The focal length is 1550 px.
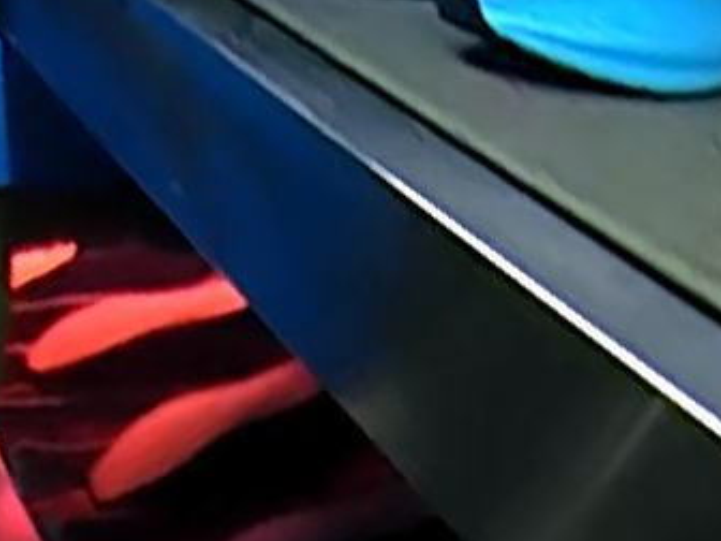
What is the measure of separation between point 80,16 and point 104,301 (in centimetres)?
47.9

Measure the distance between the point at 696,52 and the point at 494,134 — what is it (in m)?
0.15

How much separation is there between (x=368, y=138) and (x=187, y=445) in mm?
622

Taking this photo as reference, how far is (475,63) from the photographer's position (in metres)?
0.70

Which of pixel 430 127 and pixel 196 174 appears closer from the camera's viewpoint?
pixel 430 127

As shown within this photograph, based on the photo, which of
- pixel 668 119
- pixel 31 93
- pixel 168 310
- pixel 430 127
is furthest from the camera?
pixel 168 310

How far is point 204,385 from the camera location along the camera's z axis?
118.0 centimetres

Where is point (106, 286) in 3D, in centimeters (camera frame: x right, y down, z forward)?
(-22.0, 1.4, 132.4)

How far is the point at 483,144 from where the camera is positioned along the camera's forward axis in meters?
0.58

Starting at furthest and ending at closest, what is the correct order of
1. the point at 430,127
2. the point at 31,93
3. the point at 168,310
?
the point at 168,310 → the point at 31,93 → the point at 430,127

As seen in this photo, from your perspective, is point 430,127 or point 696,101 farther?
point 696,101

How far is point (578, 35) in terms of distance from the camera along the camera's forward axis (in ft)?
2.23

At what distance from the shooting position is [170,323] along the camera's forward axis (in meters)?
1.26

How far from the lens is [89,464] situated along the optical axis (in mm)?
1167

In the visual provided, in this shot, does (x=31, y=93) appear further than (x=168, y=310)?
No

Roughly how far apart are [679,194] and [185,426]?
0.65 m

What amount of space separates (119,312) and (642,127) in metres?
0.72

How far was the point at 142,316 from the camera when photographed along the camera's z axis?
1.27 meters

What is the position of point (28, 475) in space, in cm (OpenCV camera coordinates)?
(-24.5, 15.1, 112.5)

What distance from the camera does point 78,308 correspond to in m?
1.27

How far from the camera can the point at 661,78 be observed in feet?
2.23

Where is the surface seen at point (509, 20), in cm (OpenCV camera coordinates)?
(6.3, -10.6, 66.6)

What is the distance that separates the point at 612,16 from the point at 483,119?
0.414 feet
